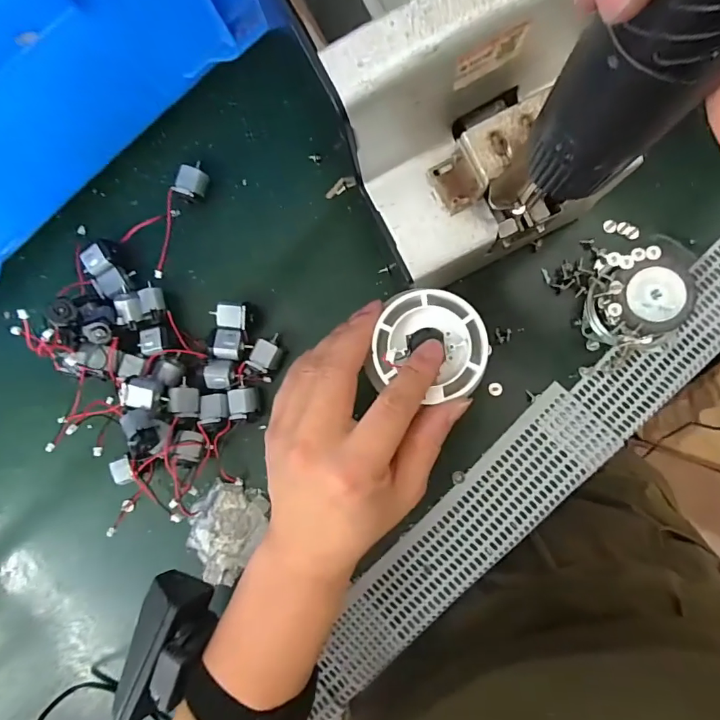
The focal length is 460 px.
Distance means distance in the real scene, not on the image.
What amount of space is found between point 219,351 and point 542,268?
21.5cm

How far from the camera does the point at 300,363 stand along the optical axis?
0.235 meters

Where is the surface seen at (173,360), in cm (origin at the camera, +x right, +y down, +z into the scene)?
(-12.3, 0.1, 30.2)

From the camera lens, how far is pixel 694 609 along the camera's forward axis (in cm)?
29.2

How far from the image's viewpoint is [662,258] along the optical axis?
0.262 meters

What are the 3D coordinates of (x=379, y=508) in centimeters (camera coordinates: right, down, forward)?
(0.9, 6.7, 20.7)

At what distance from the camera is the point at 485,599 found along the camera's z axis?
1.011 feet

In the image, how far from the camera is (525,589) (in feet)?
0.994

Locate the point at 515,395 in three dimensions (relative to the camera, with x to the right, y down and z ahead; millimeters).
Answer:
(99, 22, 294)

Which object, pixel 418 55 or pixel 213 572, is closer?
pixel 418 55

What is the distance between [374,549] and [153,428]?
0.521 feet

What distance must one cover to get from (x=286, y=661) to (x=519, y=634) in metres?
0.151

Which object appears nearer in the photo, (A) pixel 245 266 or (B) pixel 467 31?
(B) pixel 467 31

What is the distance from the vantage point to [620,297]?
26.5cm

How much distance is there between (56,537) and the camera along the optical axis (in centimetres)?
38.5

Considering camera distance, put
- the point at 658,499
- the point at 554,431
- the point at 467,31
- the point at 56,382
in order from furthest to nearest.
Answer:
the point at 658,499
the point at 56,382
the point at 554,431
the point at 467,31

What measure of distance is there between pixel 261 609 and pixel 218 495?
0.324ft

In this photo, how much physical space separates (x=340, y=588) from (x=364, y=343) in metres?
0.123

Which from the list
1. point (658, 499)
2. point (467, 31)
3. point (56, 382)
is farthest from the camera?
point (658, 499)

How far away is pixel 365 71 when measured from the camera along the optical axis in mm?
162

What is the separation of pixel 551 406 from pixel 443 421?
0.370 ft

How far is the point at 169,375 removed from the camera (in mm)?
298

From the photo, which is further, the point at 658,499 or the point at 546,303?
the point at 658,499
